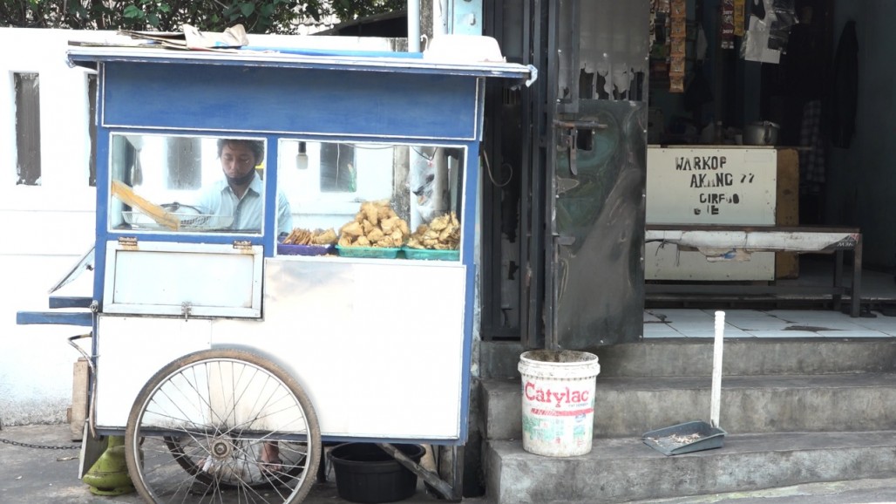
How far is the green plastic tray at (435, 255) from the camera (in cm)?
469.9
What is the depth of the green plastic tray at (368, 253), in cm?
466.4
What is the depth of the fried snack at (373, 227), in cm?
470.7
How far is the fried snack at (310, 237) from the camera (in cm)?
471.5
